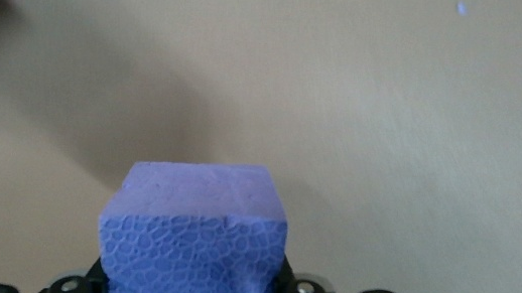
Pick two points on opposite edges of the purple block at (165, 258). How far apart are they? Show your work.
True span ≈ 5.7 cm
Edges: (102, 258), (282, 258)
Span in the image = 282 - 102 = 180 px
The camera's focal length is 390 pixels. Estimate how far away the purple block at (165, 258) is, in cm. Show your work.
Distance from the camera = focal length * true span / span in the image = 390 * 5.7 / 180 = 12.3 cm
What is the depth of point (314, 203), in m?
0.239
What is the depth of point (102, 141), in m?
0.236
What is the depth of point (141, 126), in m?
0.233
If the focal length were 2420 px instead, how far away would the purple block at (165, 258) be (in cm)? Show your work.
Distance from the camera = focal length * true span / span in the image = 2420 * 5.7 / 180 = 76.6 cm
